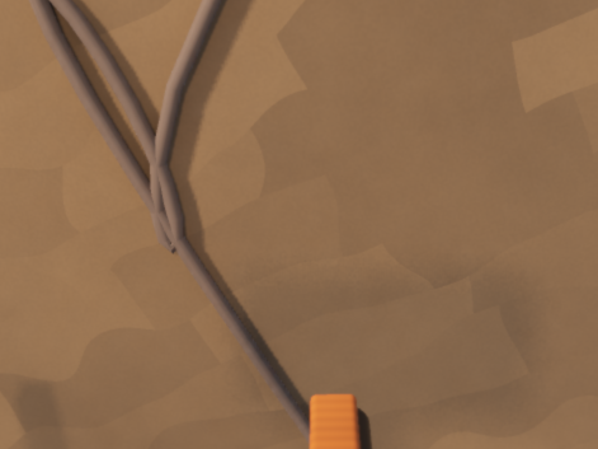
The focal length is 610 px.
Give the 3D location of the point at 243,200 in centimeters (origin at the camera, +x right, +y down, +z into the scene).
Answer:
(-1.4, -0.6, 15.0)

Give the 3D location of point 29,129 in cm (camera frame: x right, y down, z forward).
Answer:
(-6.2, -2.2, 14.3)

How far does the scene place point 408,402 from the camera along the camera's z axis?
176mm

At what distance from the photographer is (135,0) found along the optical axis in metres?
0.131

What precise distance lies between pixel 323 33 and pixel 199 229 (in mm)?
56

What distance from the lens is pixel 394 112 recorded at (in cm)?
14.0

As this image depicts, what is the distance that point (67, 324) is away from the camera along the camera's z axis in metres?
0.166

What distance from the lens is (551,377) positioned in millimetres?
171

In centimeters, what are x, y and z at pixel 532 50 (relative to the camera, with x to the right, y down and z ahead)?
(5.1, -3.8, 13.3)

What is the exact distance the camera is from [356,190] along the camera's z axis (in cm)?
14.8

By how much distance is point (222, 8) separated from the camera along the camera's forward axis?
0.430ft

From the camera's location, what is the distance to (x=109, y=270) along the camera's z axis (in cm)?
15.9

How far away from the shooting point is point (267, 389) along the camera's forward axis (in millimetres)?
175
